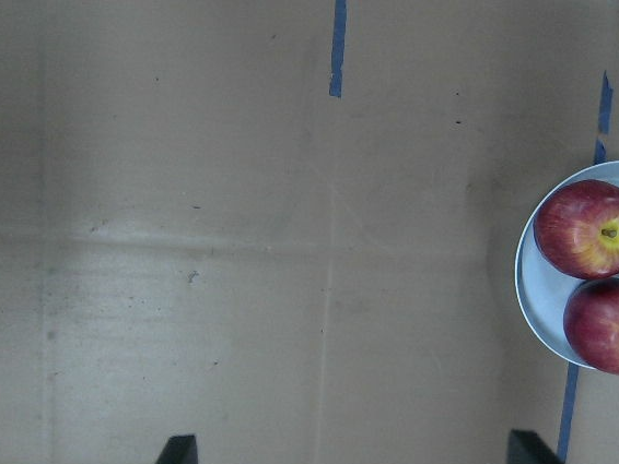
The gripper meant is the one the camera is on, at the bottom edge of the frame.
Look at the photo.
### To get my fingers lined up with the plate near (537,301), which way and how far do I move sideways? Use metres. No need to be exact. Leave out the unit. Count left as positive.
-0.19

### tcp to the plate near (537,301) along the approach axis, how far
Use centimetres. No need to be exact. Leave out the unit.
30

